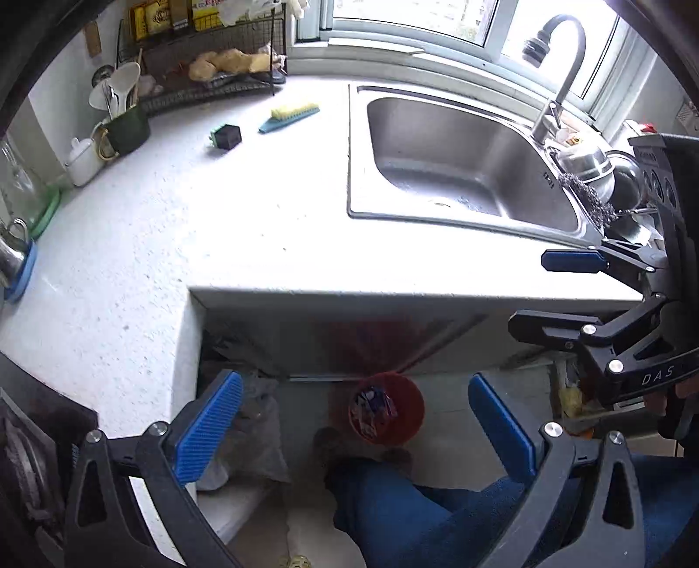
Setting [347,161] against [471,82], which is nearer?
[347,161]

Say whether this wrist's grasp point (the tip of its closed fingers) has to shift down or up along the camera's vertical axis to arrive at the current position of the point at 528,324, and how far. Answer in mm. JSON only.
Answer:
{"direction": "up", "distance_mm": 20}

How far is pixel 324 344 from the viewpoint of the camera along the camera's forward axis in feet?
1.626

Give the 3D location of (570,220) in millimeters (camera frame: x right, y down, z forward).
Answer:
(402, -137, 361)

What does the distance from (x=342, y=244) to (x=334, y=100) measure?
34.3 centimetres

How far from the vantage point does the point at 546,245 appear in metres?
0.280

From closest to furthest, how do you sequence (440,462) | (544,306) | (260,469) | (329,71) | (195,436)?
1. (195,436)
2. (544,306)
3. (329,71)
4. (260,469)
5. (440,462)

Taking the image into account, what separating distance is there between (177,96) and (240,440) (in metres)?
0.830

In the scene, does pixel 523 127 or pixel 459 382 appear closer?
pixel 523 127

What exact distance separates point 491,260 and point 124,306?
38.8 centimetres

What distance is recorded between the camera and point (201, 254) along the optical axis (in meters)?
0.231

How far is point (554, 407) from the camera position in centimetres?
91.2

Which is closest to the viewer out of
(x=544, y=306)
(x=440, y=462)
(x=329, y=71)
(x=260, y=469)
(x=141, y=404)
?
(x=141, y=404)

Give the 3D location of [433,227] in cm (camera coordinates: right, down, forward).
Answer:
(8.4, -7.1, 26.7)

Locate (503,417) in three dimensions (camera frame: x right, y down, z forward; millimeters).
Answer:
(51, 42, 75)

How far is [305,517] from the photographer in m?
0.661

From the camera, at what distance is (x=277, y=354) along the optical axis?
54.8 cm

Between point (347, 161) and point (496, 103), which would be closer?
point (347, 161)

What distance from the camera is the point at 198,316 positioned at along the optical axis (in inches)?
9.48

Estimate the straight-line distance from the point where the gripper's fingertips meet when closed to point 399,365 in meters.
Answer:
0.702

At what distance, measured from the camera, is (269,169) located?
291 mm

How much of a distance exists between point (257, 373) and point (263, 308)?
51.6cm

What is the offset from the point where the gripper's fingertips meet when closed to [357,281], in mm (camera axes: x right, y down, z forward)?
(3, -46, 102)

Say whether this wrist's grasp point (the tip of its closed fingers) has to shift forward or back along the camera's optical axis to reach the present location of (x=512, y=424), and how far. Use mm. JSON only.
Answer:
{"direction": "back", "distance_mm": 62}

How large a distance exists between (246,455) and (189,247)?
631mm

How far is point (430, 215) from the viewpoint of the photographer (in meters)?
0.269

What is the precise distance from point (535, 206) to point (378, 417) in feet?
2.450
